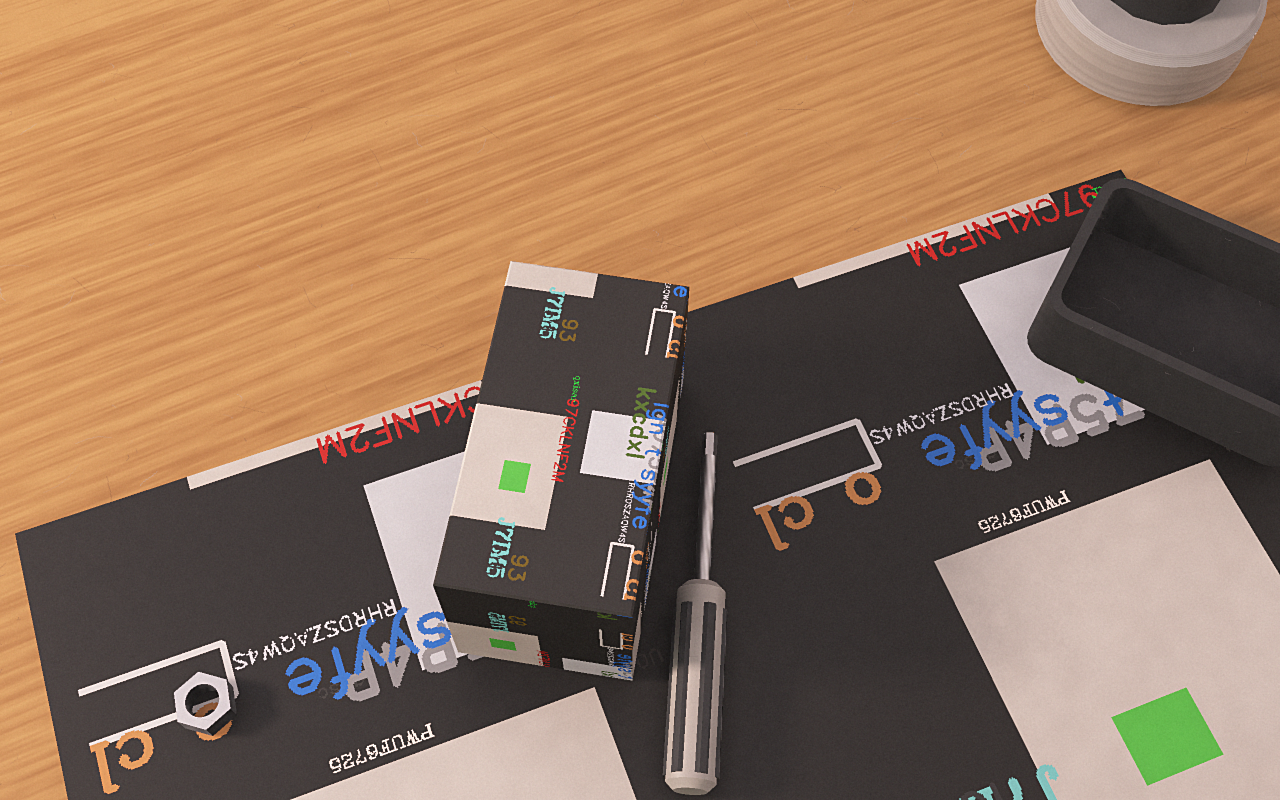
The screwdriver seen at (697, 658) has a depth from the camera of 525 millimeters.
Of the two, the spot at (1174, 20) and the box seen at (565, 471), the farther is the spot at (1174, 20).
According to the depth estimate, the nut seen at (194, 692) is 532 millimeters from the camera.
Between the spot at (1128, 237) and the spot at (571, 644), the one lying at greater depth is the spot at (1128, 237).
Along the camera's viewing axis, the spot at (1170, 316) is 608 millimeters out.
